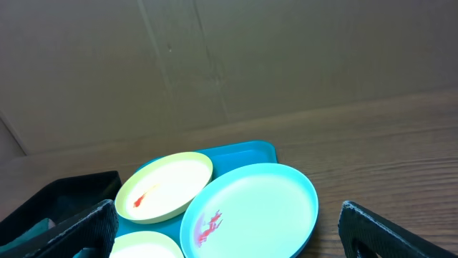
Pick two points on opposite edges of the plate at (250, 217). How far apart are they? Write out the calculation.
Real size ≈ 18.3 cm
Edges: (186, 210), (318, 210)
Size in the image = 318 - 186 = 132 px
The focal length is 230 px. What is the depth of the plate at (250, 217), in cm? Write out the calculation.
Distance from the camera = focal length × real size / size in the image = 230 × 18.3 / 132 = 31.9 cm
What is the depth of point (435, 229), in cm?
24.8
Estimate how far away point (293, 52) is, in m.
0.551
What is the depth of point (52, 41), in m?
0.661
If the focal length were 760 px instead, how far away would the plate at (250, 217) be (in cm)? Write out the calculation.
Distance from the camera = focal length × real size / size in the image = 760 × 18.3 / 132 = 105.4 cm
